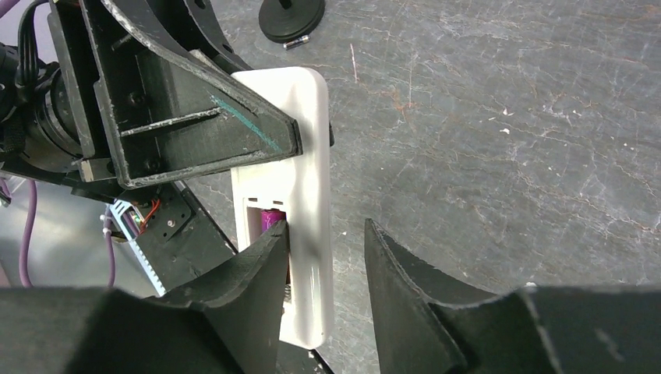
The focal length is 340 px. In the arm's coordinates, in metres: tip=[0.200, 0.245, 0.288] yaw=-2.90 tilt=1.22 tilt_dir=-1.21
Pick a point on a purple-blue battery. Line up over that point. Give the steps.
Purple-blue battery: pixel (271, 214)
Going straight down, the gripper lands at: (325, 226)
Offset right in the picture ≈ -0.024 m
Offset up in the picture ≈ 0.005 m
Picture right, in the arm's axes = (cos(yaw), sin(yaw)) = (cos(-2.90), sin(-2.90)) = (-0.971, -0.239)
Picture up, in the arm's axes = (-sin(yaw), cos(yaw)) = (0.239, -0.971)
Move = offset right * picture right + offset up * picture up = -0.024 * (-0.971, -0.239) + 0.005 * (0.239, -0.971) = (0.024, 0.001) m
New position = tip + move = (0.200, 0.245) + (0.024, 0.001) = (0.224, 0.246) m
Distance to move = sqrt(0.024^2 + 0.001^2) = 0.024 m
Lined up to begin with (within 0.02 m)? 0.024 >= 0.02, so no
